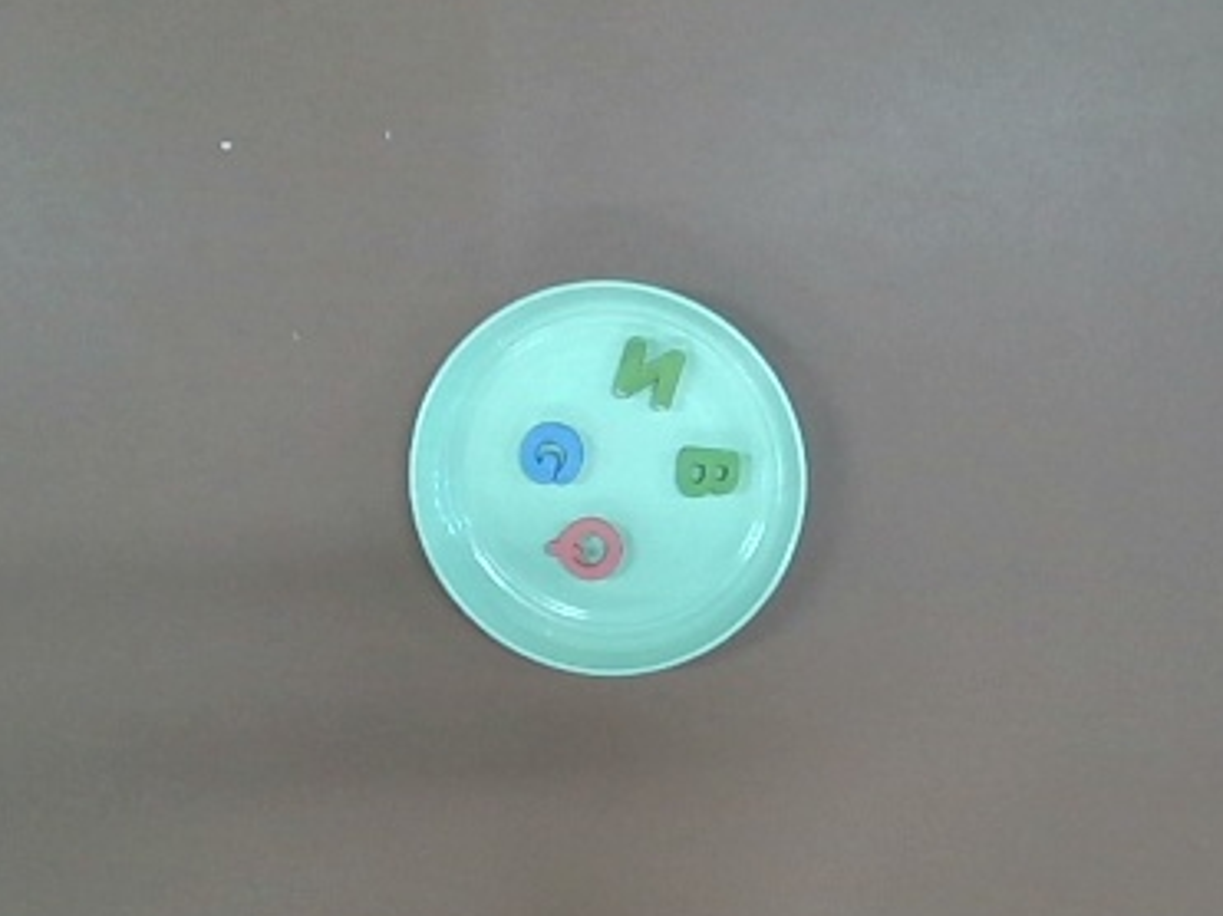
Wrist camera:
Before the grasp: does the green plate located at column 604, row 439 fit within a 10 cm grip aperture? No
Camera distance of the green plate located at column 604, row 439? It's 65.4 cm away.
